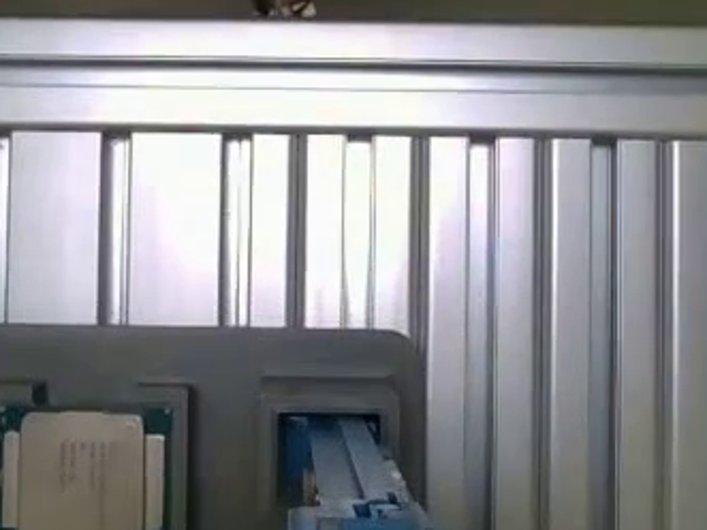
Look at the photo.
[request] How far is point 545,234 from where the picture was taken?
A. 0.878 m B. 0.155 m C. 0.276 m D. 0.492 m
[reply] C.
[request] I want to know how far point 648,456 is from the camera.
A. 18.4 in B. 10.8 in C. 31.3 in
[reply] B.
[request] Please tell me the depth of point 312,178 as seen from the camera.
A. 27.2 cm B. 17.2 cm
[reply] A.
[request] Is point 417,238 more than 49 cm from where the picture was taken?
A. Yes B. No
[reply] B.
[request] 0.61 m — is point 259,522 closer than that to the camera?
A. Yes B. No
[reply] A.
